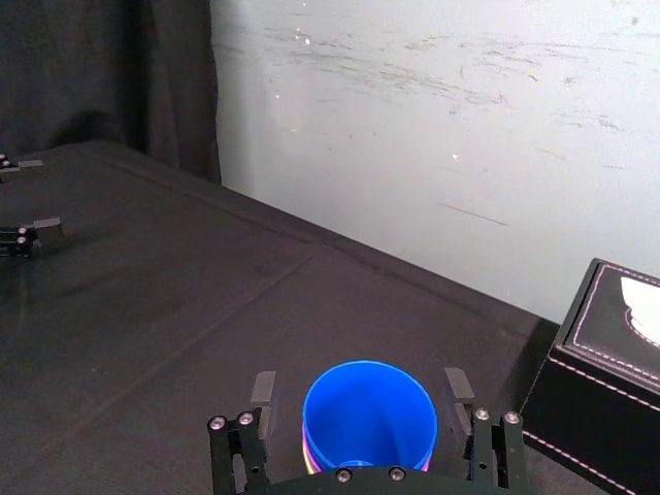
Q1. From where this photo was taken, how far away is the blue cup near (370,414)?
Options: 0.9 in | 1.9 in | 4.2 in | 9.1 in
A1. 9.1 in

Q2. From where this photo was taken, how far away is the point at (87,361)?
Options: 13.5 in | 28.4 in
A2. 13.5 in

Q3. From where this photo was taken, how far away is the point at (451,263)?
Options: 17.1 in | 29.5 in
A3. 29.5 in

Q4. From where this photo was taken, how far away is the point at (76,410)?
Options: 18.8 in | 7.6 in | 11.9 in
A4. 11.9 in

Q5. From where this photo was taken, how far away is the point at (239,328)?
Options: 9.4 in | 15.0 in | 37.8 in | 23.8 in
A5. 15.0 in

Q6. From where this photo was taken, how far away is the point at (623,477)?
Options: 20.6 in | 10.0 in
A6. 10.0 in

